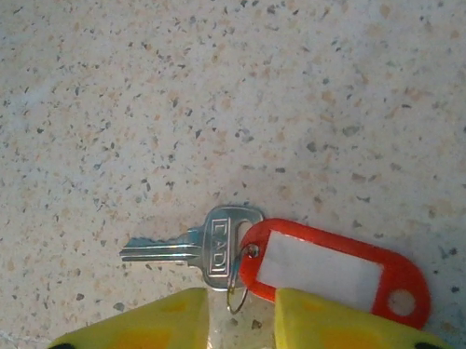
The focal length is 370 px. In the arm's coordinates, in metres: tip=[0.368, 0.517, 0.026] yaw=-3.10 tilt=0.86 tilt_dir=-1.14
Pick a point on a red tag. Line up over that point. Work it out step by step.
Red tag: at (328, 271)
Going straight down, the gripper lands at: (255, 304)
Gap right in the image ~ 0.021 m
Gap up in the image ~ 0.008 m
Image right, in the arm's axes = (cos(yaw), sin(yaw)) = (cos(-3.10), sin(-3.10)) = (-0.999, -0.042)
Image up, in the arm's axes = (-sin(yaw), cos(yaw)) = (0.042, -0.999)
Move = gap right * image right + gap up * image up = 0.021 * (-0.999, -0.042) + 0.008 * (0.042, -0.999) = (-0.021, -0.009) m
New position = tip + move = (0.368, 0.517) + (-0.021, -0.009) = (0.347, 0.508) m
Length of the move = sqrt((-0.021)**2 + (-0.009)**2) = 0.023 m
Lined up before moving (within 0.02 m)? 0.023 >= 0.02, so no
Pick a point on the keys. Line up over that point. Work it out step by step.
Keys: at (202, 243)
Going straight down, the gripper lands at: (255, 304)
Gap right in the image ~ -0.017 m
Gap up in the image ~ 0.018 m
Image right, in the arm's axes = (cos(yaw), sin(yaw)) = (cos(-3.10), sin(-3.10)) = (-0.999, -0.042)
Image up, in the arm's axes = (-sin(yaw), cos(yaw)) = (0.042, -0.999)
Move = gap right * image right + gap up * image up = -0.017 * (-0.999, -0.042) + 0.018 * (0.042, -0.999) = (0.018, -0.017) m
New position = tip + move = (0.368, 0.517) + (0.018, -0.017) = (0.386, 0.500) m
Length of the move = sqrt(0.018**2 + (-0.017)**2) = 0.025 m
Lined up before moving (within 0.02 m)? 0.025 >= 0.02, so no
